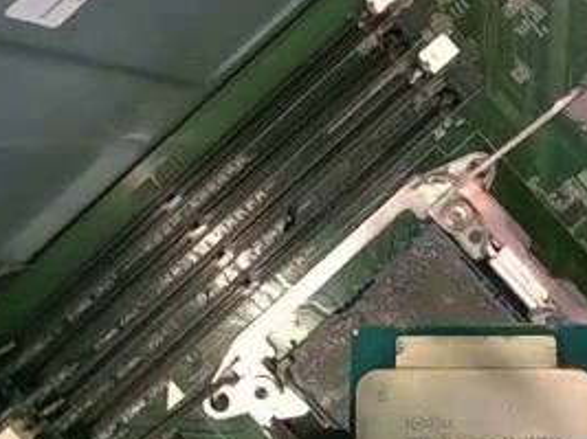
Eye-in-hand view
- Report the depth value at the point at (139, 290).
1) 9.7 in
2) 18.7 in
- 1)
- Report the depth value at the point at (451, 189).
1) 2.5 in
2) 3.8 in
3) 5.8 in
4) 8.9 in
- 4)
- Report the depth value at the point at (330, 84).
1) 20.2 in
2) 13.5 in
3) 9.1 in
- 3)
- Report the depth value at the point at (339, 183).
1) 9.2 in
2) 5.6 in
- 1)
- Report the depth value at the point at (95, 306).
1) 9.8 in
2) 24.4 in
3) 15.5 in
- 1)
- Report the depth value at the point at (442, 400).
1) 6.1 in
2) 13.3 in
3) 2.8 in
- 1)
